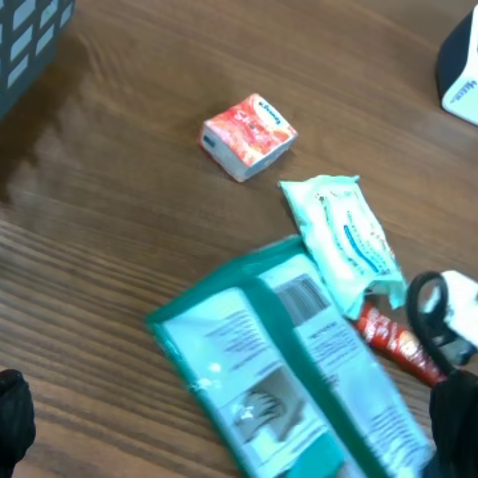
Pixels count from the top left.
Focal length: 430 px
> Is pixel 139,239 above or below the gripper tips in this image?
above
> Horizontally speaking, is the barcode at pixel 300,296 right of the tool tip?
yes
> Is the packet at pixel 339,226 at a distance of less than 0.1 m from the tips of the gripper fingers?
no
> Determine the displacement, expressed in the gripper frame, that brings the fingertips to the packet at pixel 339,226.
right: 7.8 cm, down: 6.6 cm and forward: 23.6 cm
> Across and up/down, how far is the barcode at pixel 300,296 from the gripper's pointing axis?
right: 4.5 cm and down: 9.9 cm
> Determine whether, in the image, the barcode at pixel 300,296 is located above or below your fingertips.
above
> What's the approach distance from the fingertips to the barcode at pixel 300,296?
18.8 cm
